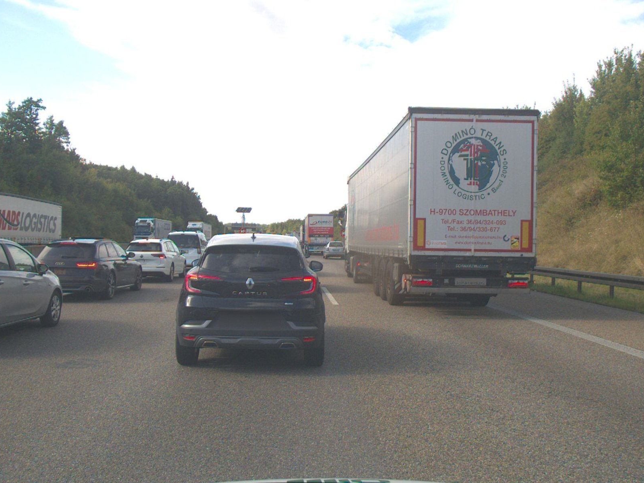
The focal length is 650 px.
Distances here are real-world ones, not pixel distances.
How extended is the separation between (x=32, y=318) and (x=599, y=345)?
8.66 metres

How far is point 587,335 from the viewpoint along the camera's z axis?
35.9 ft

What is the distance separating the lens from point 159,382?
22.8ft

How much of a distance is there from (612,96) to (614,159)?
48.4ft

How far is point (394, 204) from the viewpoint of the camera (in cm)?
1512

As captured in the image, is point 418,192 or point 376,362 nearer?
point 376,362

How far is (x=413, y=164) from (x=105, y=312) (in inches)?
269

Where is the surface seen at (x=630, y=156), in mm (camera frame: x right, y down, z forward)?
(14384, -3777, 30723)

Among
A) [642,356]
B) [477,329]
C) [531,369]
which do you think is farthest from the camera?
[477,329]

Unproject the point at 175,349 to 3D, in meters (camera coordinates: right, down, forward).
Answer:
(-2.01, 1.42, 8.91)

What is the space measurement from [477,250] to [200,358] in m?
6.71

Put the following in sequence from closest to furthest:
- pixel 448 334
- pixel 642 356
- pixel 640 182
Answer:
1. pixel 642 356
2. pixel 448 334
3. pixel 640 182

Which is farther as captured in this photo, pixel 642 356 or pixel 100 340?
pixel 100 340

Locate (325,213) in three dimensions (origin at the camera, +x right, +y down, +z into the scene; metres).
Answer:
(0.31, -2.67, 64.48)

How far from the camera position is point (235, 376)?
720cm

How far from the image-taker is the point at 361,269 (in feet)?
76.7

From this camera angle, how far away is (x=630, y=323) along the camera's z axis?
12534 mm

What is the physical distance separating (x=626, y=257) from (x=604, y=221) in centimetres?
720

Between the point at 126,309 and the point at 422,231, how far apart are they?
636cm

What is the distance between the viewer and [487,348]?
9.33 meters

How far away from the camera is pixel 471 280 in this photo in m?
13.0

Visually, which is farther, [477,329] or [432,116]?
[432,116]

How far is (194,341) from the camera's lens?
7.27 meters
